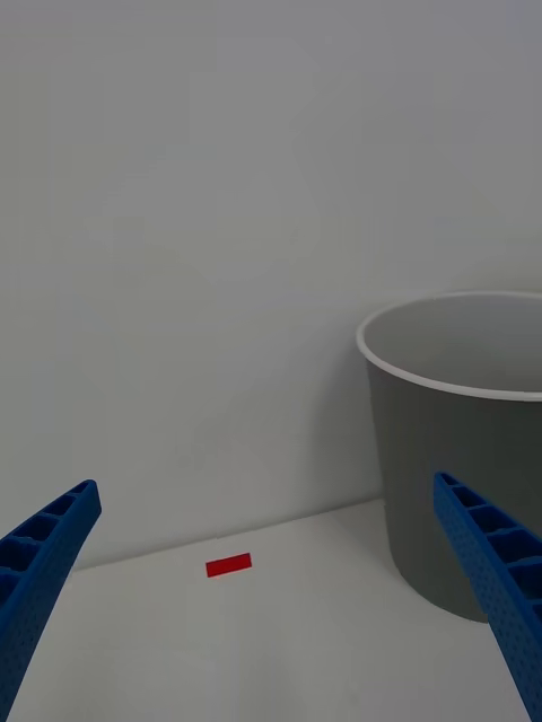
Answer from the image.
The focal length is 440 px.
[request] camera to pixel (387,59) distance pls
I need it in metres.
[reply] I'd say 0.344 metres.
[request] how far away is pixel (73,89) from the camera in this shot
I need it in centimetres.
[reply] 30.0 centimetres, roughly.
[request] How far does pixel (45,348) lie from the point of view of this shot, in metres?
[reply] Looks like 0.364 metres.
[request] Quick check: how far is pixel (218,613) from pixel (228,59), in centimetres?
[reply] About 45.5 centimetres, straight-line.
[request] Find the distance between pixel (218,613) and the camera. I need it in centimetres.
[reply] About 40.2 centimetres from the camera.
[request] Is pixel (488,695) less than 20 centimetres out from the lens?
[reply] no
